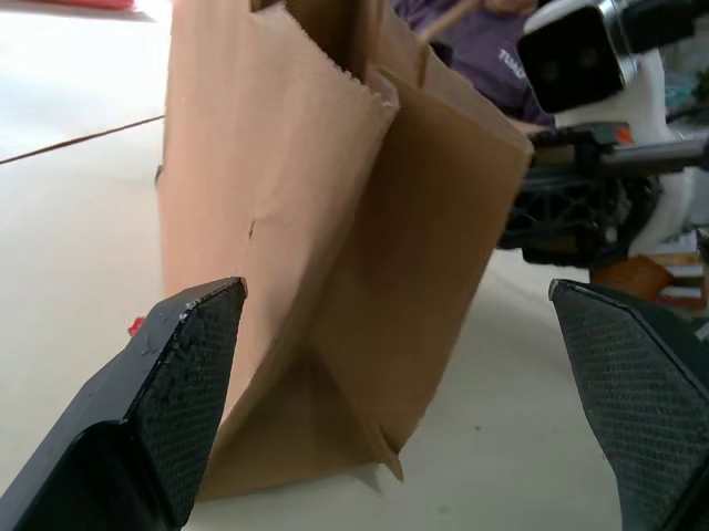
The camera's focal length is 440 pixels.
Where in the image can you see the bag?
332,220
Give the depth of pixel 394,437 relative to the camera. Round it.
about 16 cm
